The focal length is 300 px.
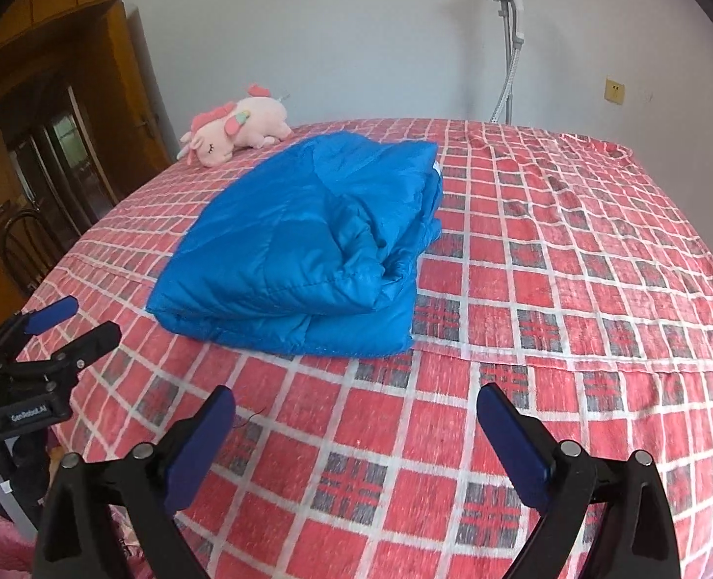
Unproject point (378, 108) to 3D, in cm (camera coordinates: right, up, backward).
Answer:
(9.7, 81.8, -118.4)

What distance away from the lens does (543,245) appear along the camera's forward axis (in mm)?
309

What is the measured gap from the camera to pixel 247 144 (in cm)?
74.8

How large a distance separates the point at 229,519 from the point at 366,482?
0.342 ft

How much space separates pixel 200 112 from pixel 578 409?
2024mm

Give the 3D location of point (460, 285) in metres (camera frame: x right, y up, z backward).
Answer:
(0.102, 0.004, -0.283)

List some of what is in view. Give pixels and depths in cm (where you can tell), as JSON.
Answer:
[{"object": "dark chair", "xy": [27, 240]}, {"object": "red checked bed", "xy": [576, 270], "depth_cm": 27.5}, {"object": "blue quilted jacket", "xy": [306, 251], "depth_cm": 19.2}, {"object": "pink plush unicorn", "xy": [237, 133], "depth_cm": 69.0}]

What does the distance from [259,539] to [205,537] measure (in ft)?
0.147

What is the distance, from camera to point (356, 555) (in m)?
0.134

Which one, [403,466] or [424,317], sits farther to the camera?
[424,317]

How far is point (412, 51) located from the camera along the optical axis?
939 millimetres

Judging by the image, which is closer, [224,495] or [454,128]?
[224,495]

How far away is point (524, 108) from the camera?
3.108ft

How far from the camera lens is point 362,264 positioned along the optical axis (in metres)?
0.180

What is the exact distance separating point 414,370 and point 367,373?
1.46 inches

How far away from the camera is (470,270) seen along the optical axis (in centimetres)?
29.5

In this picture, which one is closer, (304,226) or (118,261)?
(304,226)

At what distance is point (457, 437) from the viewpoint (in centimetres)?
18.4
